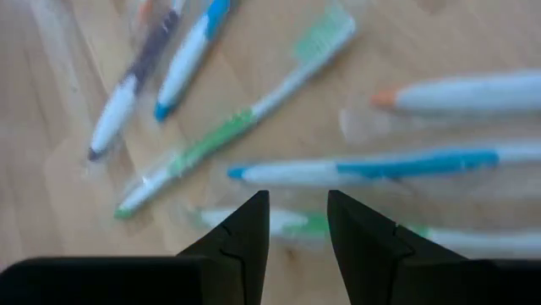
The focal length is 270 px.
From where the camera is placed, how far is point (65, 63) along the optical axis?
0.24 m

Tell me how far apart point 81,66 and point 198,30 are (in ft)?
0.42

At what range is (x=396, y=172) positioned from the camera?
122 mm

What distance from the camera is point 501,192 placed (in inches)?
4.20

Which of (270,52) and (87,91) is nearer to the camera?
(270,52)

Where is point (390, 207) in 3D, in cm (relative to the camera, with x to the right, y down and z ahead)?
(5.3, 2.4, 12.3)

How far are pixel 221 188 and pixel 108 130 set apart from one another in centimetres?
10.3

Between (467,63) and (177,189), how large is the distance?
0.17m

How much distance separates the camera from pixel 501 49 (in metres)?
0.11

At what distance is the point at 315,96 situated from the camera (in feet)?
0.46

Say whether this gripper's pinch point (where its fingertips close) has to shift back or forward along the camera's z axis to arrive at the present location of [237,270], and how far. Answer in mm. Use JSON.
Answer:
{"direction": "back", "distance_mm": 56}

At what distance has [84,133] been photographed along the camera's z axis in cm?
21.9

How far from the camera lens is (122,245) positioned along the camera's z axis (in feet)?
0.63

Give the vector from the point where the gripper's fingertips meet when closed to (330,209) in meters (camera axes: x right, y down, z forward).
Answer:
(0.011, 0.002, -0.007)

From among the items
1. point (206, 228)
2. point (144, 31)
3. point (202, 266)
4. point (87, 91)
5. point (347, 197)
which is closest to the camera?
point (202, 266)

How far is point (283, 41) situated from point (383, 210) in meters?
0.10

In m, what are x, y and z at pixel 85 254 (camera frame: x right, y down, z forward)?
(-0.143, 0.077, 0.208)

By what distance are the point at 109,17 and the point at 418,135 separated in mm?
239

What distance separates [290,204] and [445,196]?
2.74 inches

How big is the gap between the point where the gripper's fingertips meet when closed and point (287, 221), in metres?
0.04

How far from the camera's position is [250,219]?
78 millimetres

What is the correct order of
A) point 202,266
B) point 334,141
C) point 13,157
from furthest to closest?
point 13,157
point 334,141
point 202,266

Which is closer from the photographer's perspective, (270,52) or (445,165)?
(445,165)

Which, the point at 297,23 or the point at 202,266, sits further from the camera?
the point at 297,23

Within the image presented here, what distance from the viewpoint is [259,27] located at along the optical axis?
0.16 m

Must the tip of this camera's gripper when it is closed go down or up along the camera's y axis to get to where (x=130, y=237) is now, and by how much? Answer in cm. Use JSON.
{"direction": "down", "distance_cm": 4.0}

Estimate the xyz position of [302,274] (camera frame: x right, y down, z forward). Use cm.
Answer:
(1.5, 6.0, 13.8)
